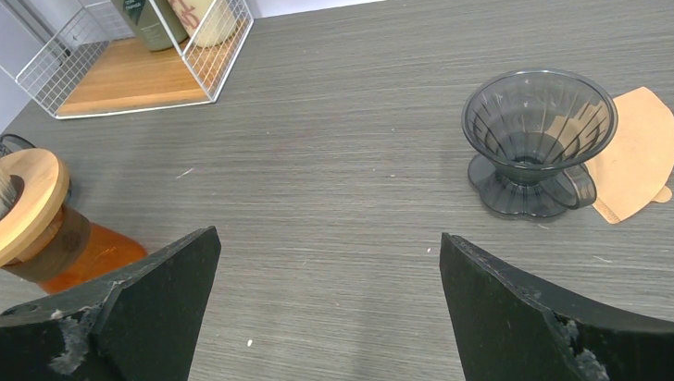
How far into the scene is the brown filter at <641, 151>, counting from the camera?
Approx. 34.8 centimeters
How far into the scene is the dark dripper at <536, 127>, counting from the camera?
Approx. 34.7 centimeters
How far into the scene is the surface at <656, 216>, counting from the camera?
Approx. 31.5 centimeters
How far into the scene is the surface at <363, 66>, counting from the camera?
Approx. 52.3 centimeters
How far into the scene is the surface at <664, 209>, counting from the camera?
Approx. 31.7 centimeters
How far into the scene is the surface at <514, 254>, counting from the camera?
Approx. 32.7 centimeters
